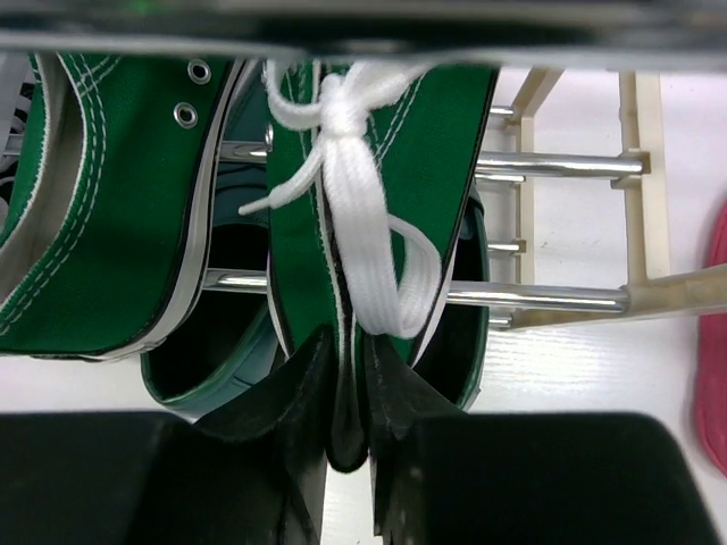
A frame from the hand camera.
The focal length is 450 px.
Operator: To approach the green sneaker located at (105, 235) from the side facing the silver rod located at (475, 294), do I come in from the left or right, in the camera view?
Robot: Right.
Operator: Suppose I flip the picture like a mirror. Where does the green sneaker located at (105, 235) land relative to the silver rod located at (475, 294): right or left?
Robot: Right.
